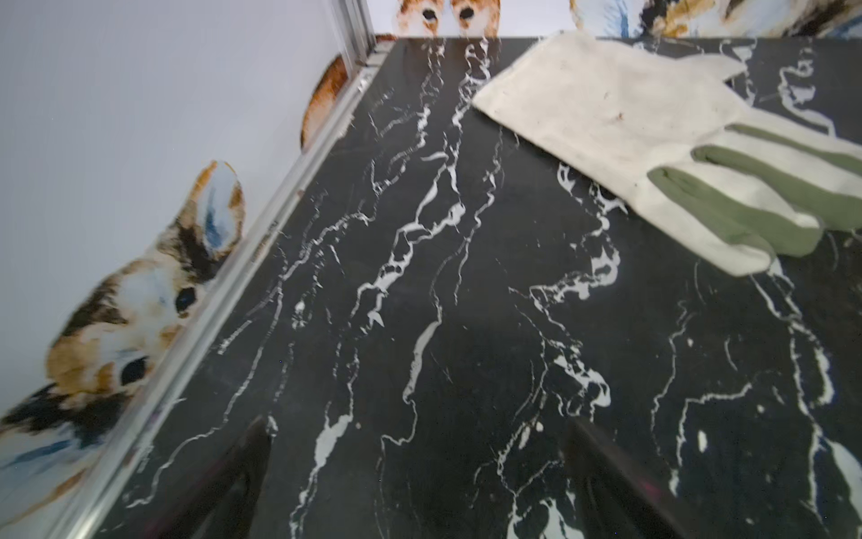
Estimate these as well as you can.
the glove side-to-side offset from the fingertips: 206 mm right
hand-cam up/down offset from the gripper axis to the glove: 44 mm up
